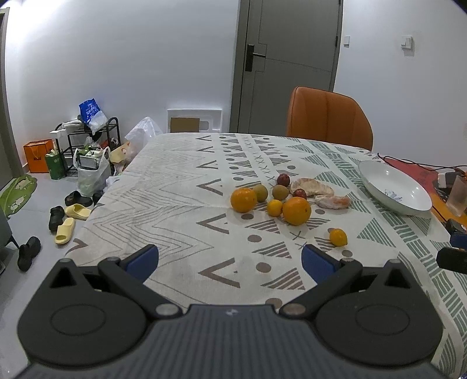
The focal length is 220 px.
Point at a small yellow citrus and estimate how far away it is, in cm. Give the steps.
Location: (274, 207)
Edges: (272, 217), (275, 199)
Apparent size = √((275 − 272)² + (217 − 199)²) = 18 px
Physical size ≈ 2.6 cm
Distance = focal length × physical size ÷ apparent size = 220 × 2.6 ÷ 18 = 31.8 cm
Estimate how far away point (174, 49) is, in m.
1.398
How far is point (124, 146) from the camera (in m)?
1.609
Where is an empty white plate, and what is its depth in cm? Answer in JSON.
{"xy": [394, 187], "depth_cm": 41.5}
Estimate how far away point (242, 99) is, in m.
1.666
